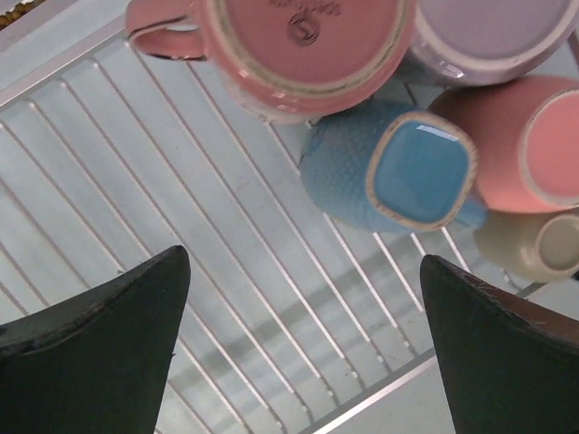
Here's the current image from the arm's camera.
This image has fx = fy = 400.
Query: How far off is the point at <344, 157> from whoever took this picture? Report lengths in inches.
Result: 7.7 in
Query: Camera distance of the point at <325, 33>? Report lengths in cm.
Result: 15.2 cm
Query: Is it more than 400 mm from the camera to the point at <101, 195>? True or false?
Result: false
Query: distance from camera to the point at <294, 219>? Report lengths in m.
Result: 0.330 m
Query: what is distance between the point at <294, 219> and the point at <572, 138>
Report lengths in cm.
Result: 20.0 cm
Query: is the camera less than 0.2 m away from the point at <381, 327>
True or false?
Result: false
